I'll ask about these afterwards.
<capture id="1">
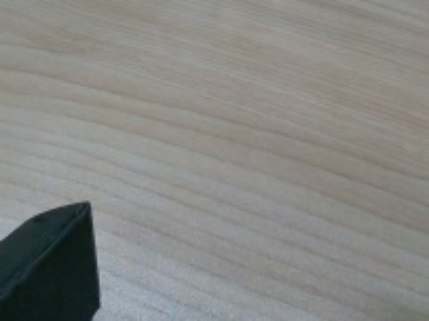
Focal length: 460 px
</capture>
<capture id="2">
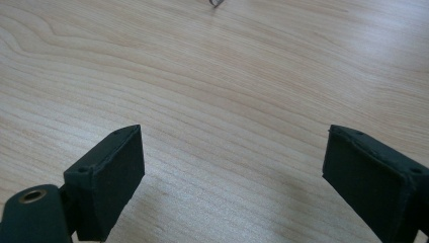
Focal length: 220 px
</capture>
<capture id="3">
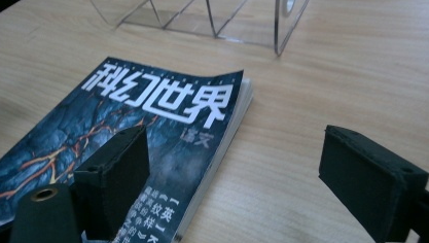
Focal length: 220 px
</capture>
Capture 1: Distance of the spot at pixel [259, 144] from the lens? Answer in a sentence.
The camera is 0.150 m from the spot at pixel [259, 144].
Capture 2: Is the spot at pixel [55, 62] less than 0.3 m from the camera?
yes
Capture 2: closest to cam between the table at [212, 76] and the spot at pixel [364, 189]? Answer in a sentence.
I'd say the spot at pixel [364, 189].
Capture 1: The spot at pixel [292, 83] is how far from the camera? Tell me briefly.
Approximately 0.167 m.
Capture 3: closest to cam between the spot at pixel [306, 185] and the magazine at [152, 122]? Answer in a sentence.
That's the spot at pixel [306, 185].
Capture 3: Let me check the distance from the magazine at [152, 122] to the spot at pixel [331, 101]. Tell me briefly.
Looks like 0.152 m.
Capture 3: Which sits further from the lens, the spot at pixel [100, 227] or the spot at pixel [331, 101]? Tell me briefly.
Looks like the spot at pixel [331, 101].
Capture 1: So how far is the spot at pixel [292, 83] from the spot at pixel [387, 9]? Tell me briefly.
Just about 0.064 m.
